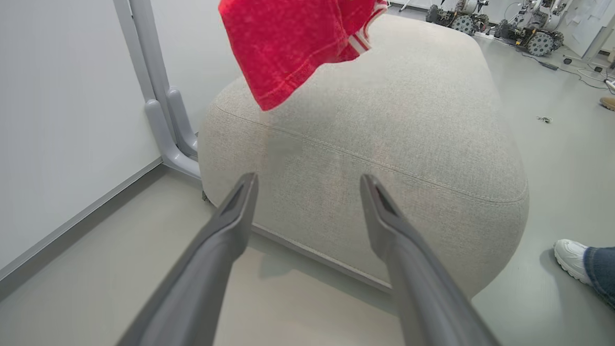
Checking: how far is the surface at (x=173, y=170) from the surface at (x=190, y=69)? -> 11.5 inches
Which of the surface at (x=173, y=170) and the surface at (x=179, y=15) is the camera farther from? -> the surface at (x=173, y=170)
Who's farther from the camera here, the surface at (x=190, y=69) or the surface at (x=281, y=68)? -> the surface at (x=190, y=69)
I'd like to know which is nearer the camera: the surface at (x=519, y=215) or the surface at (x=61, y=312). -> the surface at (x=519, y=215)
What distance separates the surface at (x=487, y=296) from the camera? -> 22.6 inches
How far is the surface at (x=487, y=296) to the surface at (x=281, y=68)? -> 26.2 inches
